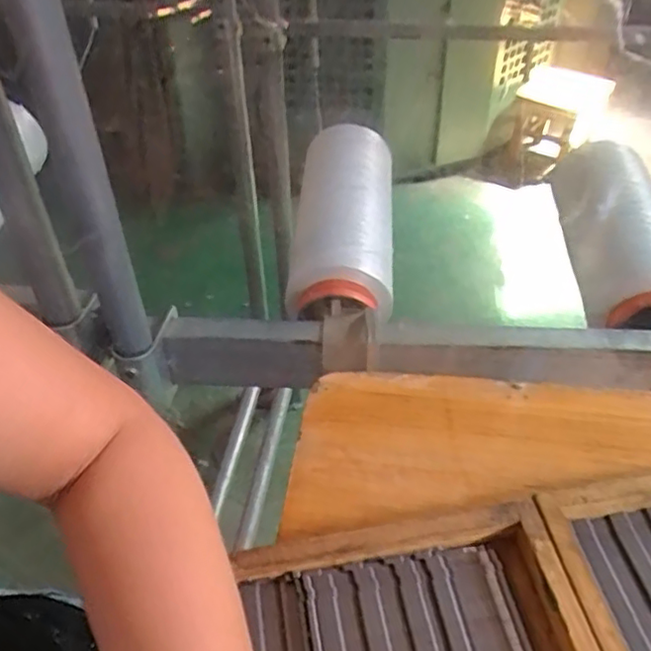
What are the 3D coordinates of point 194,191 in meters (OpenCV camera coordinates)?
(-0.306, -0.313, 1.492)

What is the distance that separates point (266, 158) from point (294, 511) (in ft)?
2.955

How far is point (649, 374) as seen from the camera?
1.746 ft

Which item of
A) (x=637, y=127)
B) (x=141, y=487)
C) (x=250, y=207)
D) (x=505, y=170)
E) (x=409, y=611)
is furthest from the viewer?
(x=505, y=170)

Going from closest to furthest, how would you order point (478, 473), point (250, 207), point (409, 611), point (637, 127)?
point (409, 611) < point (478, 473) < point (250, 207) < point (637, 127)

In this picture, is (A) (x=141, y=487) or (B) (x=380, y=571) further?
(B) (x=380, y=571)

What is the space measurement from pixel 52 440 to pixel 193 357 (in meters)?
0.292

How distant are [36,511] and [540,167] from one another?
1.892 meters

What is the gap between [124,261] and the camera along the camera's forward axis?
0.501 meters

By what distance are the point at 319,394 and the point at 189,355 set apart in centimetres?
15.2

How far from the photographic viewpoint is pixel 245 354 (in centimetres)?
57.0

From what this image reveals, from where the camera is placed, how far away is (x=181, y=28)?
125.7cm

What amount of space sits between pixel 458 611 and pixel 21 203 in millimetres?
415

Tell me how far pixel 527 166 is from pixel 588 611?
2.100 meters

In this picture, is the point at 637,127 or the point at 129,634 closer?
the point at 129,634

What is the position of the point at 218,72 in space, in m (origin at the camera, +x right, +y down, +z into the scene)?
(-0.193, -0.454, 1.146)

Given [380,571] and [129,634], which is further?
[380,571]

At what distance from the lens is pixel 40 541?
2.565 feet

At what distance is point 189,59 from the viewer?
1251mm

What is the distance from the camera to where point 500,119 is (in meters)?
2.011

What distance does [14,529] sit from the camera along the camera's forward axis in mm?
780

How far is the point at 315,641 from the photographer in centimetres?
33.9

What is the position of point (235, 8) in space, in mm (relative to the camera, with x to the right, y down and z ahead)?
(-141, -499, 1004)
